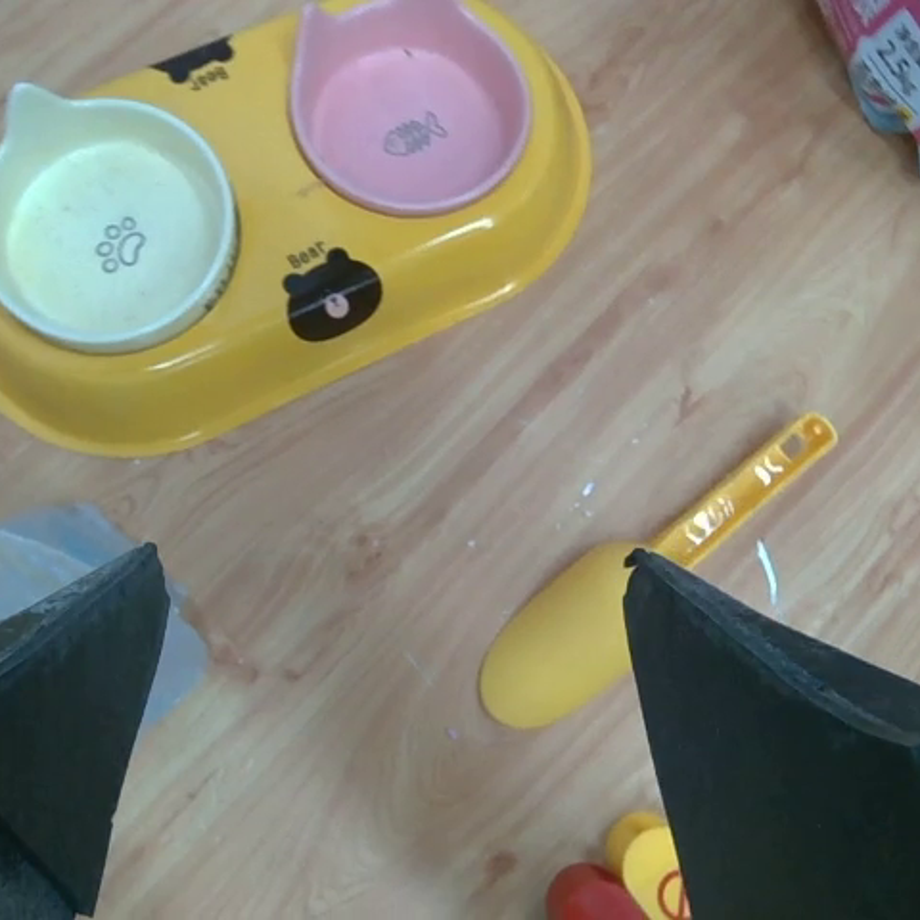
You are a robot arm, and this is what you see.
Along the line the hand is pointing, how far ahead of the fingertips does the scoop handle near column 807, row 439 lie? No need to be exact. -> 206 millimetres
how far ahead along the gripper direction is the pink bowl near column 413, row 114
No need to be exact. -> 369 millimetres
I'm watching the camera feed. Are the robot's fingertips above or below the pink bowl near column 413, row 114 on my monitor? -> Below
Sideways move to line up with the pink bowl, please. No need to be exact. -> Right: 6 millimetres
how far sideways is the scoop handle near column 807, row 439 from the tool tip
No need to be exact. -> Right: 216 millimetres
